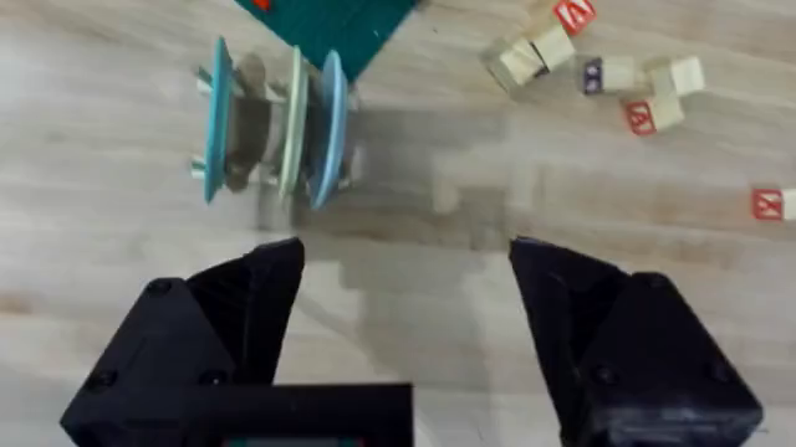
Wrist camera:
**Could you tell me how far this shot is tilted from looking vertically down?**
roughly 10 degrees

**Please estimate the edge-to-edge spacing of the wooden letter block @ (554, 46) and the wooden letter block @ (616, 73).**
roughly 0.025 m

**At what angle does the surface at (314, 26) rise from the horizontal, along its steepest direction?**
roughly 2 degrees

